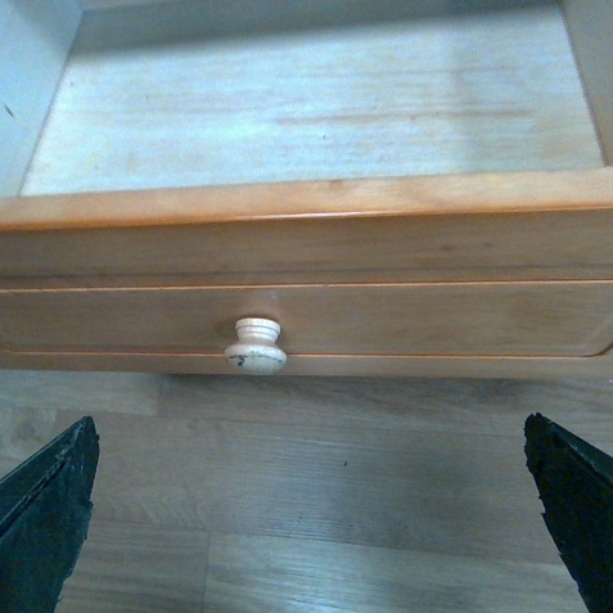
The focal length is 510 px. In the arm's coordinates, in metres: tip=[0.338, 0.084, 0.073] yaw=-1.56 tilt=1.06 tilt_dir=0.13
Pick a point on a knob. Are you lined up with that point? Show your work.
Knob: at (255, 354)
Spot straight below the gripper: (356, 568)
Error right in the picture ≈ -0.026 m
Error up in the picture ≈ 0.056 m
Picture right, in the arm's axes = (cos(yaw), sin(yaw)) = (cos(-1.56), sin(-1.56)) = (0.011, -1.000)
Picture up, in the arm's axes = (-sin(yaw), cos(yaw)) = (1.000, 0.011)
Move = error right * picture right + error up * picture up = -0.026 * (0.011, -1.000) + 0.056 * (1.000, 0.011) = (0.056, 0.027) m
New position = tip + move = (0.338, 0.084) + (0.056, 0.027) = (0.394, 0.111) m
Length of the move = sqrt(0.056^2 + 0.027^2) = 0.062 m
Lined up (within 0.02 m)? 0.062 >= 0.02, so no
